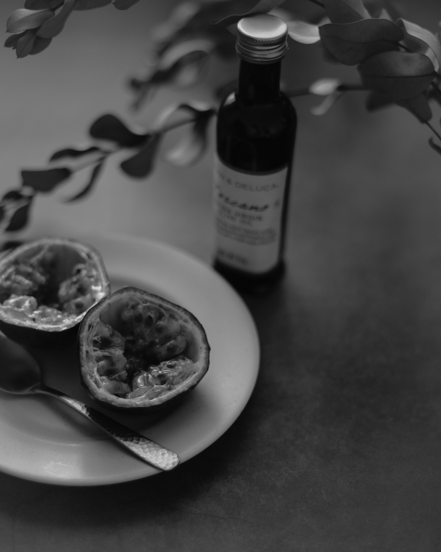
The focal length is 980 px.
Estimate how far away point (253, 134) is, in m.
0.490
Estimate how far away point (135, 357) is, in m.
0.465
